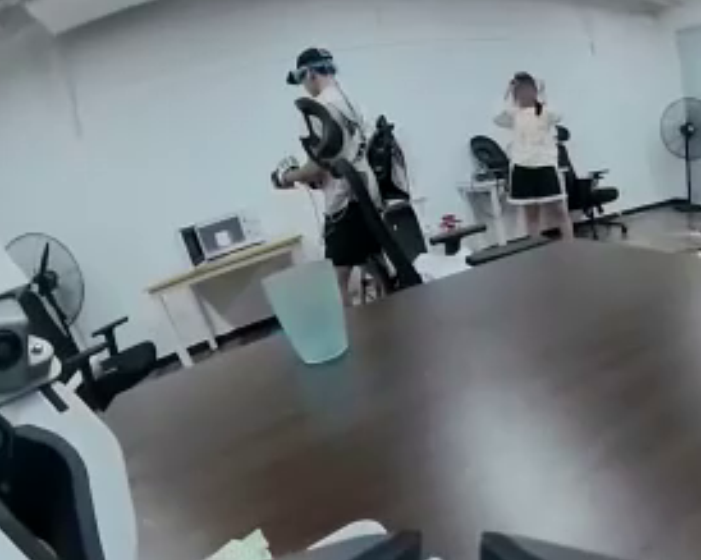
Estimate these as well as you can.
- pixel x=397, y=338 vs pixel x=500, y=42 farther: Pixel x=500, y=42
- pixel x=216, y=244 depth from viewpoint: 8.9 feet
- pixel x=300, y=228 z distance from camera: 11.4 feet
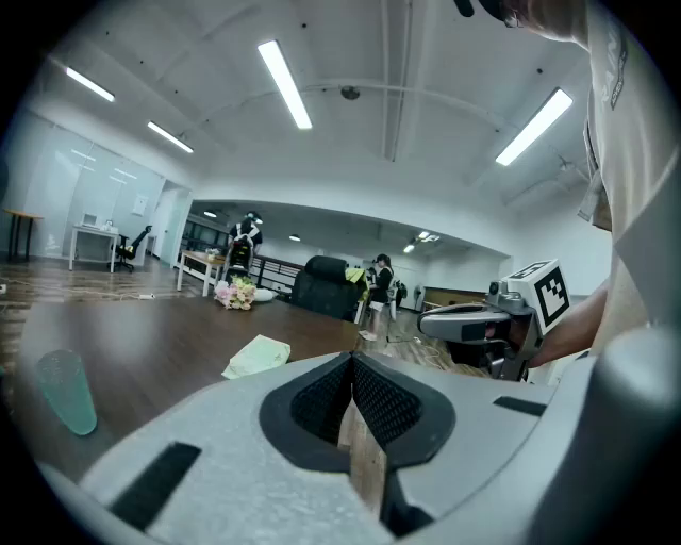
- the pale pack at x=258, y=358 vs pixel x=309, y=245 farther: Pixel x=309, y=245
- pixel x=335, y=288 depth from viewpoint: 3.8 feet
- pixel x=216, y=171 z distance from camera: 10.6 feet
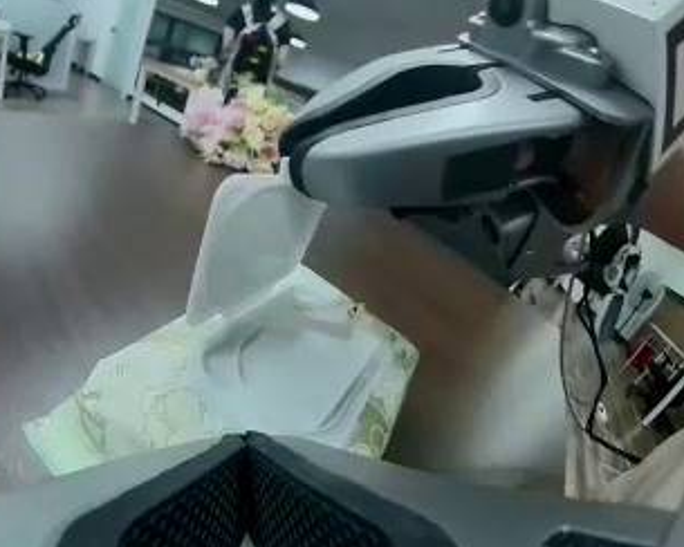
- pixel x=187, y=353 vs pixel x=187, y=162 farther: Pixel x=187, y=162
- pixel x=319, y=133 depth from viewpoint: 0.4 feet
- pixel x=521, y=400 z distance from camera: 1.2 feet
